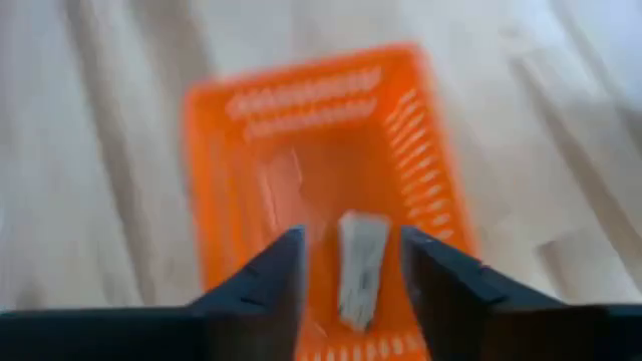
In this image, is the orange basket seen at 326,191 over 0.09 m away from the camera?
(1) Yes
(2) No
(1) Yes
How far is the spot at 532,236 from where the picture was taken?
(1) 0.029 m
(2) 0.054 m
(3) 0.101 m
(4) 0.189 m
(4) 0.189 m
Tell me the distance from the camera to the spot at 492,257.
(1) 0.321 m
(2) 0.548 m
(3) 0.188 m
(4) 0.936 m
(3) 0.188 m
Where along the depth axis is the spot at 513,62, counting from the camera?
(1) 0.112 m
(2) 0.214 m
(2) 0.214 m
